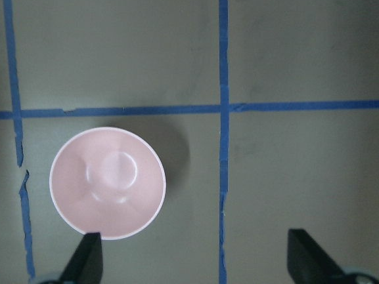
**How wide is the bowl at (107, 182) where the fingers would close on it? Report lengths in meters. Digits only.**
0.118

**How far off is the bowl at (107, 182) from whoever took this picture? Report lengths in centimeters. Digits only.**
36.1

